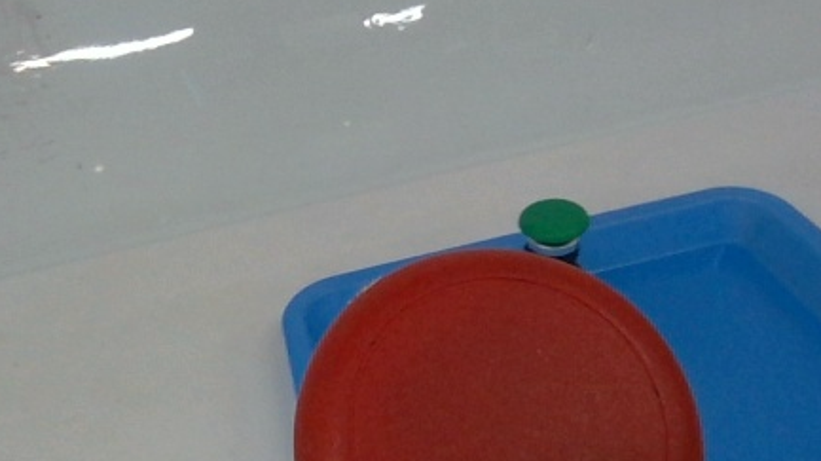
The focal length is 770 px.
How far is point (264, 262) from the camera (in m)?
0.556
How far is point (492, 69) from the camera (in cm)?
61.5
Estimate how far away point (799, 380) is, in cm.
40.6
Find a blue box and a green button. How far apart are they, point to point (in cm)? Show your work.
Blue box: at (787, 306), depth ≈ 45.1 cm
Green button: at (554, 221), depth ≈ 41.2 cm
Difference across the image ≈ 15.2 cm
Depth difference = 45.1 − 41.2 = 3.9 cm
Straight-line distance = √(difference across the image² + depth difference²) = √(15.2² + 3.9²) = 15.7 cm
